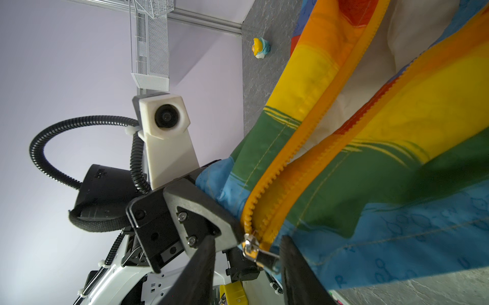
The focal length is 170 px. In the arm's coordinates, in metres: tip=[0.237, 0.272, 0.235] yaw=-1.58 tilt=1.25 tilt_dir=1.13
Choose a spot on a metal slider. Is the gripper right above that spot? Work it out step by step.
Metal slider: pixel (267, 259)
Spot straight below the gripper: (449, 195)
Offset right in the image ~ 0.004 m
Offset up in the image ~ -0.008 m
Image right, in the arm's axes = (cos(yaw), sin(yaw)) = (cos(-1.58), sin(-1.58)) = (-0.009, -1.000)
Image up, in the arm's axes = (-sin(yaw), cos(yaw)) = (1.000, -0.009)
Move = offset right * image right + offset up * image up = 0.004 * (-0.009, -1.000) + (-0.008) * (1.000, -0.009) = (-0.008, -0.004) m
Target = tip + move = (0.237, 0.272) + (-0.008, -0.004) = (0.229, 0.268) m
Distance to move = sqrt((-0.008)**2 + (-0.004)**2) = 0.009 m
Lined up (within 0.02 m)? 0.009 < 0.02, so yes
